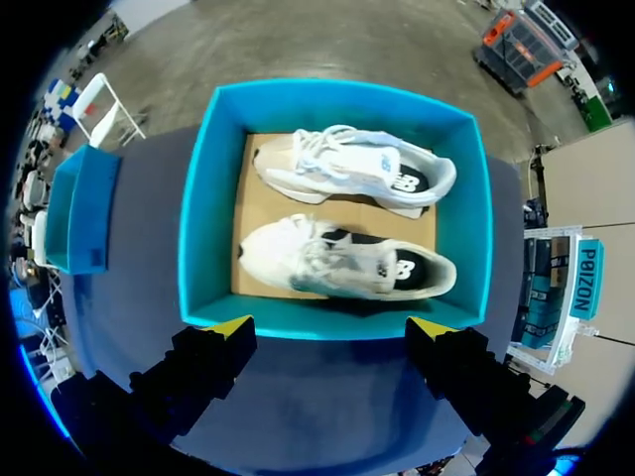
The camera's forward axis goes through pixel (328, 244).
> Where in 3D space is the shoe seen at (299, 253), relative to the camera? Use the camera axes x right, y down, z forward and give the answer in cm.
(-3.8, 1.1, 24.5)
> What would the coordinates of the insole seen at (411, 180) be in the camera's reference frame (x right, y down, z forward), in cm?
(12.5, -9.9, 30.0)
